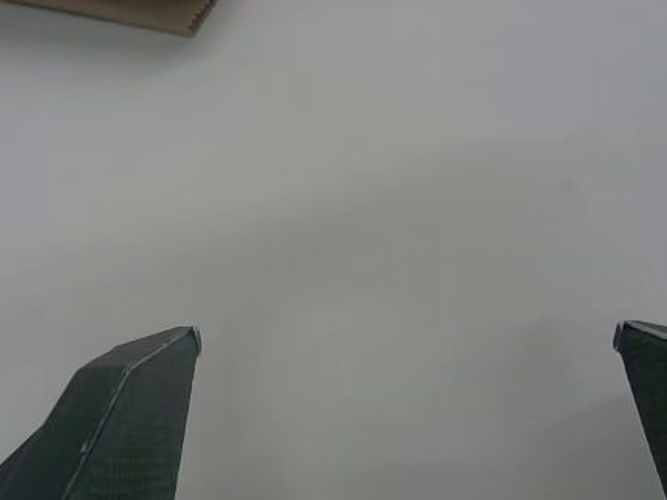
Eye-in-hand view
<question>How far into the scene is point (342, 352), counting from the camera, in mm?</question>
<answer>The depth is 120 millimeters.</answer>
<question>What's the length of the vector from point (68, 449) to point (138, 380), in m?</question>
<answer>Roughly 0.014 meters in a straight line.</answer>
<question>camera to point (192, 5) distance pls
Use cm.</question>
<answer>About 18.6 centimeters from the camera.</answer>
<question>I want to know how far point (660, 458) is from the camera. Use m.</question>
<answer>It's roughly 0.086 meters from the lens.</answer>
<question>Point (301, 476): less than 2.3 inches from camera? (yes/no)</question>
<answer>No.</answer>
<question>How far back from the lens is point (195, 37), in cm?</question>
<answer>Approximately 18.5 centimeters.</answer>
